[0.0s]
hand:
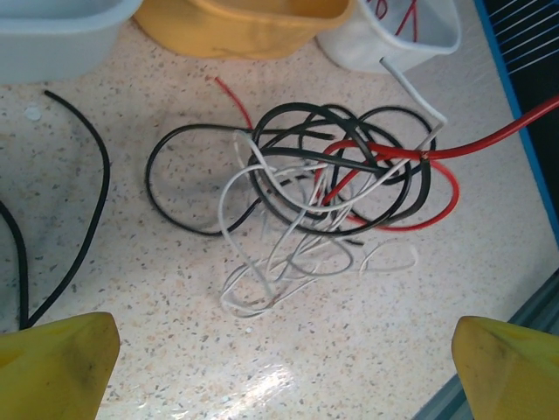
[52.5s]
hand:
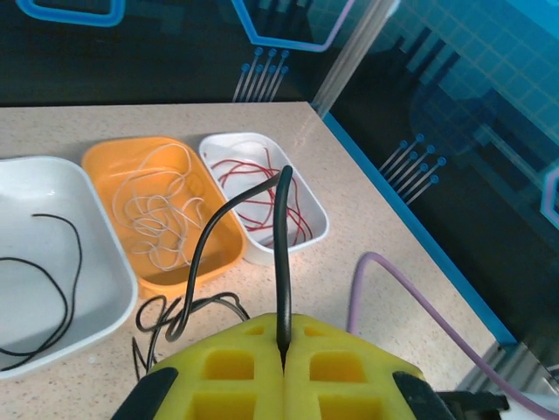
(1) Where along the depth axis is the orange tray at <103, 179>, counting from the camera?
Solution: approx. 50.2 cm
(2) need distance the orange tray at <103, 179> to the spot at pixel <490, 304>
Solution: approx. 78.2 cm
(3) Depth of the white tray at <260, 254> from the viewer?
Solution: approx. 49.6 cm
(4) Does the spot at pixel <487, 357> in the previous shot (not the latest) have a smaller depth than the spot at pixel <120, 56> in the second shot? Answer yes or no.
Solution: yes
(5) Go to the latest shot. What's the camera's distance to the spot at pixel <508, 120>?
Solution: approx. 62.9 cm
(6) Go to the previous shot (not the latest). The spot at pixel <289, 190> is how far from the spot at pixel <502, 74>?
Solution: approx. 53.9 cm
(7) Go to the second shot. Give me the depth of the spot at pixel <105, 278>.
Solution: approx. 42.1 cm
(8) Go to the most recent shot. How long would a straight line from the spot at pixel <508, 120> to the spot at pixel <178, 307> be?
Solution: approx. 66.1 cm
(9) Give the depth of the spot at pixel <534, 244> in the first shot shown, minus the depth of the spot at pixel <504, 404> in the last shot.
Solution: 23.0 cm
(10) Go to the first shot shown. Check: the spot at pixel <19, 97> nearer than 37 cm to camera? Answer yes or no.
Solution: yes
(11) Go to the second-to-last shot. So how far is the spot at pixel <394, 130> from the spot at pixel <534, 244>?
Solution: approx. 31.4 cm
